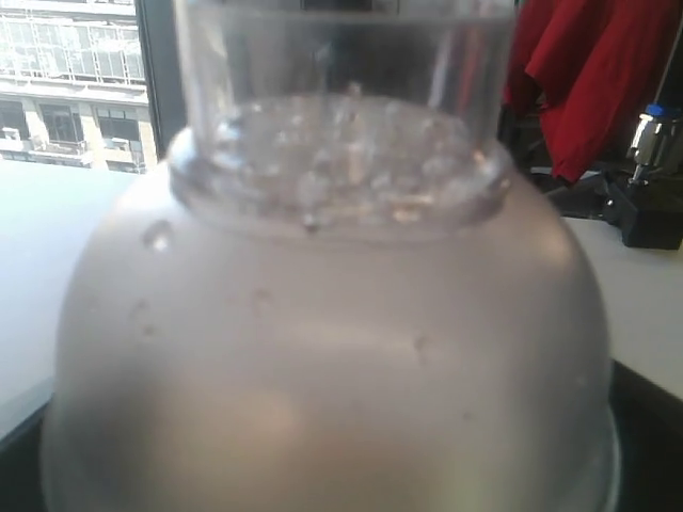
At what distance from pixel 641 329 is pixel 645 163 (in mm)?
201

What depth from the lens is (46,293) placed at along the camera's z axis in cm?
31.2

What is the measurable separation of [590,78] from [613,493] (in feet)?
5.962

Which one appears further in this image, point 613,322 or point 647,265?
point 647,265

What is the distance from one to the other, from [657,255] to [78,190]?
46.3 centimetres

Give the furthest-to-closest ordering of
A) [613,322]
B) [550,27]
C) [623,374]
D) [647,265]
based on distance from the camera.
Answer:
1. [550,27]
2. [647,265]
3. [613,322]
4. [623,374]

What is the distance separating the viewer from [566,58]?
66.67 inches

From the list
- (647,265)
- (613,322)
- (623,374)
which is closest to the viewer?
(623,374)

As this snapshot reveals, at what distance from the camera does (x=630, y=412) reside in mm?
91

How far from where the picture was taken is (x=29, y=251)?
0.354 meters

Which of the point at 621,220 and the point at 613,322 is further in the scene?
the point at 621,220

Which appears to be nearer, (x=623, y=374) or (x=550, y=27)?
(x=623, y=374)

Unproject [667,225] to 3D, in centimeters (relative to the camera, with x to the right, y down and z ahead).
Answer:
(24.9, -0.5, 40.3)

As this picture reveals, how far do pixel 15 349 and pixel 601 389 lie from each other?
274 millimetres

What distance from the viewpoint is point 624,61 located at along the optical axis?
62.48 inches

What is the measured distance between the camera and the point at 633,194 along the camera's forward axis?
0.431 m

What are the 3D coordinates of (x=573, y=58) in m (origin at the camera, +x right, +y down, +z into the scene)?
(0.749, -0.558, 1.697)

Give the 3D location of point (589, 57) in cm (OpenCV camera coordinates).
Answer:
(78.7, -55.3, 167.0)

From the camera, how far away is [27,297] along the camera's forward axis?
30.9 centimetres

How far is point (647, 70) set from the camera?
5.148 ft

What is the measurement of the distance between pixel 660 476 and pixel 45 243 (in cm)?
37.7

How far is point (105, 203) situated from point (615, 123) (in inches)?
64.57

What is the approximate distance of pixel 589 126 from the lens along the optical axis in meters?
1.693
